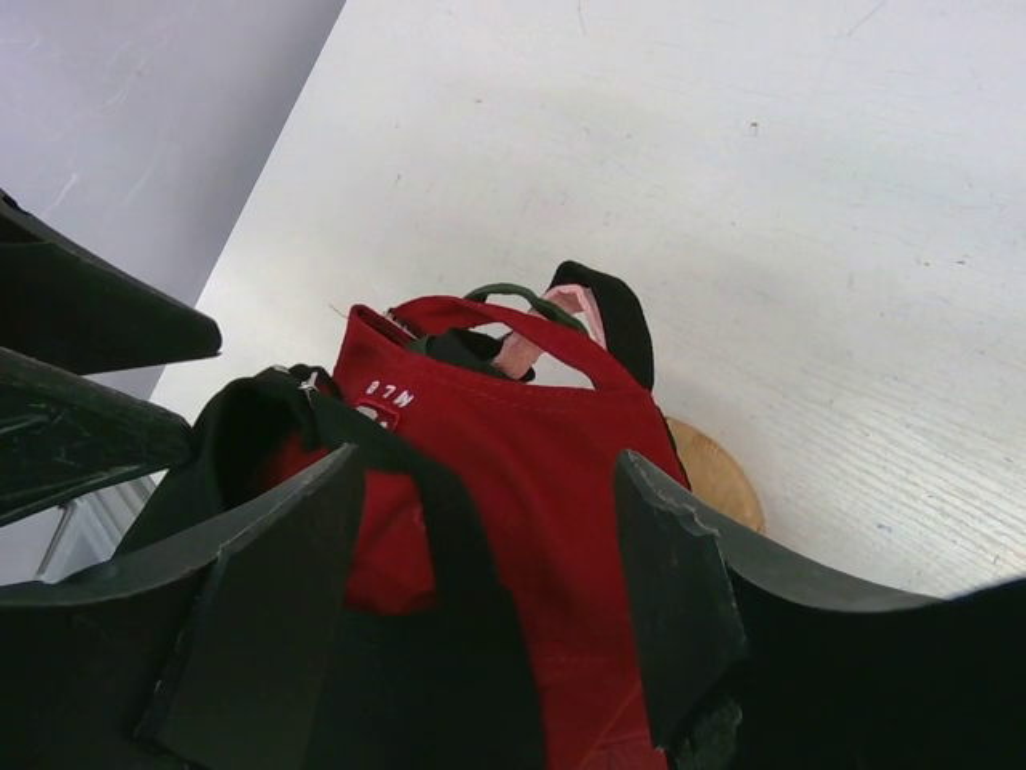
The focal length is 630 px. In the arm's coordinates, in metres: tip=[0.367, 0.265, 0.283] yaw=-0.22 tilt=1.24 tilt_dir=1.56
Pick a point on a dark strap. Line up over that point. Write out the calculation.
Dark strap: at (629, 337)
Spot straight below the gripper: (560, 486)
Gap right in the image ≈ 0.008 m
Gap up in the image ≈ 0.058 m
Image right, in the arm's axes = (cos(yaw), sin(yaw)) = (cos(-0.22), sin(-0.22)) = (0.976, -0.218)
Image up, in the arm's axes = (-sin(yaw), cos(yaw)) = (0.218, 0.976)
Move = gap right × image right + gap up × image up = 0.008 × (0.976, -0.218) + 0.058 × (0.218, 0.976) = (0.020, 0.055) m
New position = tip + move = (0.367, 0.265) + (0.020, 0.055) = (0.387, 0.320) m
Distance to move = √(0.020² + 0.055²) = 0.059 m
Lined up before the move (within 0.02 m)? 0.059 ≥ 0.02, so no
